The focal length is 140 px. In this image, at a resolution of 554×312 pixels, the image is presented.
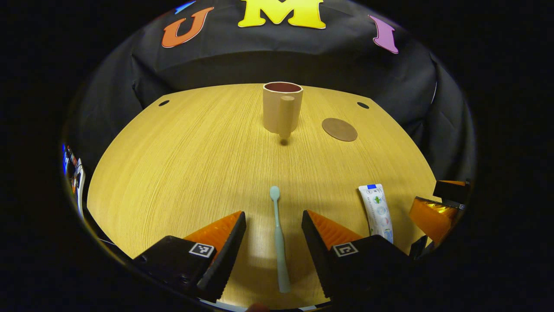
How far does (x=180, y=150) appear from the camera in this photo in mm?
220

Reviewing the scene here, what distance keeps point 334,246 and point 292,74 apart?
0.659 metres

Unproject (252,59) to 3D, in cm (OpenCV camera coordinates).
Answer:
(-9.8, -48.8, 44.6)

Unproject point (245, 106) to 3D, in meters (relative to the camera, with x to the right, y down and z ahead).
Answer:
(-0.079, -0.157, 0.335)

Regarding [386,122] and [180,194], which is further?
[386,122]

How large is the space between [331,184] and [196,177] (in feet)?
0.678

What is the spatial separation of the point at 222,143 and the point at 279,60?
1.683 ft

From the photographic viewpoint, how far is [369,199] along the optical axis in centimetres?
15.6

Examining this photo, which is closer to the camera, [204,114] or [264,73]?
[204,114]

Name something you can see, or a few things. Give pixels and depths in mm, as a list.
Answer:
- pale green plastic toothbrush (279, 236): 138 mm
- wooden counter (181, 164): 200 mm
- round brown coaster (339, 129): 281 mm

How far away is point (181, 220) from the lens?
0.460ft

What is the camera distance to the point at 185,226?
135 millimetres

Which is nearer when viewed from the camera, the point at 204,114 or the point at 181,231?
the point at 181,231

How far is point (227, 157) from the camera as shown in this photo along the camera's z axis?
217mm

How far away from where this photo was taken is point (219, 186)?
0.182 metres

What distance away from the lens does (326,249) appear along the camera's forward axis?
0.070 meters

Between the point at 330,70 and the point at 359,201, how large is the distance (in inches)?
24.37

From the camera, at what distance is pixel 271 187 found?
0.184m
